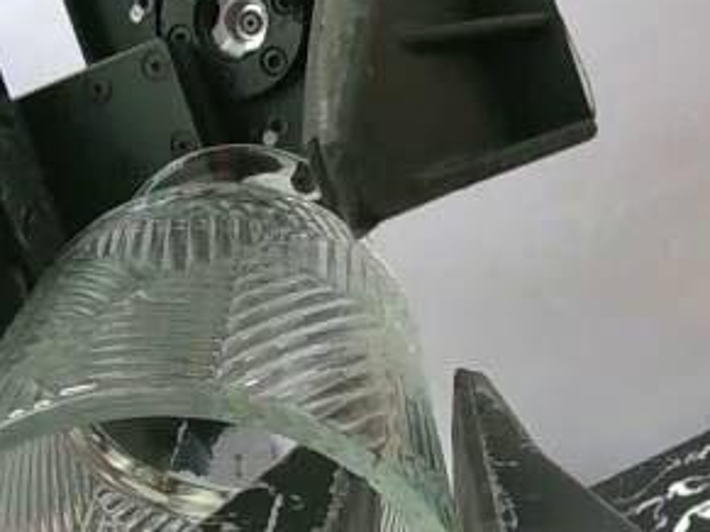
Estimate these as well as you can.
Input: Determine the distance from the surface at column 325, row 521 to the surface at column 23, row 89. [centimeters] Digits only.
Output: 84.0
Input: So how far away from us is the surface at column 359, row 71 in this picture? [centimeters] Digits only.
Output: 12.3
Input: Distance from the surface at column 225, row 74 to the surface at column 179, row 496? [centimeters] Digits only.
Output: 10.7
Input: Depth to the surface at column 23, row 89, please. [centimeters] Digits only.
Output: 85.7
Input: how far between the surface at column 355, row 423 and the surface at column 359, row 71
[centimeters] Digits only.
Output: 4.6
